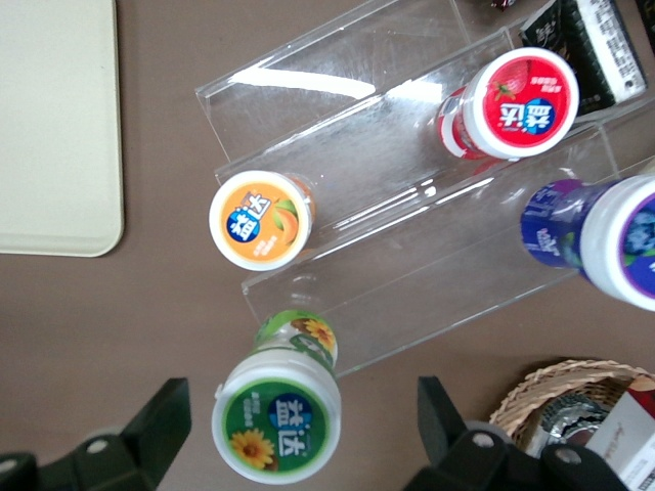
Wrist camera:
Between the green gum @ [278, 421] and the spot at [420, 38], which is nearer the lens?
green gum @ [278, 421]
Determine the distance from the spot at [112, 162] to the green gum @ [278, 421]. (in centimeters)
32.6
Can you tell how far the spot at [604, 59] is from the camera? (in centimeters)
22.3
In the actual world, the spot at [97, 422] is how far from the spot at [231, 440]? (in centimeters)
34.9
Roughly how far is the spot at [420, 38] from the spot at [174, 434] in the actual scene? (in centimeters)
36.2
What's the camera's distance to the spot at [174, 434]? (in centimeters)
12.5
